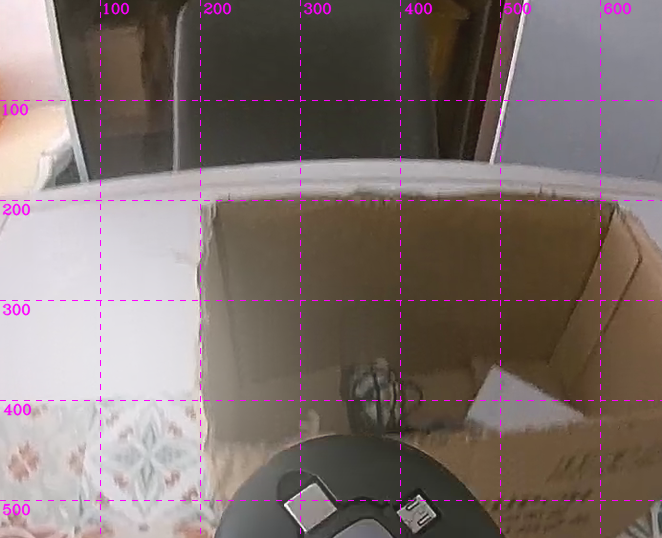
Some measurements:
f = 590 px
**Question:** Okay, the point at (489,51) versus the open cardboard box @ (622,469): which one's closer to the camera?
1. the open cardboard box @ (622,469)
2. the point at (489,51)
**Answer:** 1

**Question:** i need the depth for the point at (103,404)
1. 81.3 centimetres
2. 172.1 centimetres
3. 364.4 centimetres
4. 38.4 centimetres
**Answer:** 4

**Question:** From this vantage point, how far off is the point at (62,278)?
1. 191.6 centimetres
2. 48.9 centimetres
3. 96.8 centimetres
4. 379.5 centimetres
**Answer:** 2

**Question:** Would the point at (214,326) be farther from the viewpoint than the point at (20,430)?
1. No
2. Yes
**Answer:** 1

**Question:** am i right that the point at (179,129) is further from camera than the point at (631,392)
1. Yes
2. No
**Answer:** 1

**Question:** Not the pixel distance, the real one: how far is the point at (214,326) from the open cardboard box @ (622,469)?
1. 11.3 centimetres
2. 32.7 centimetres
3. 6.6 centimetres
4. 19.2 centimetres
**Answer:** 4

